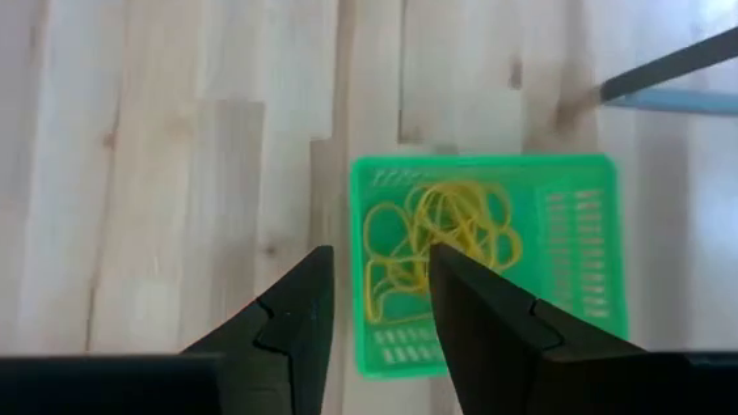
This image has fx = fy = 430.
Pixel [215, 214] sits 276 millimetres from the camera.
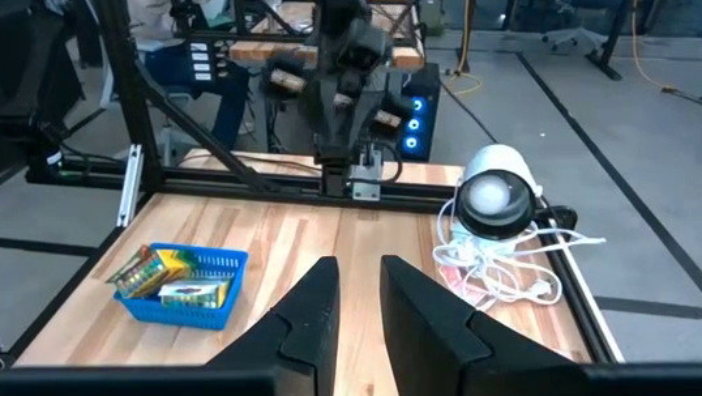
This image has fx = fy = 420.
Pixel [192, 35] sits 1913 millimetres from the camera.
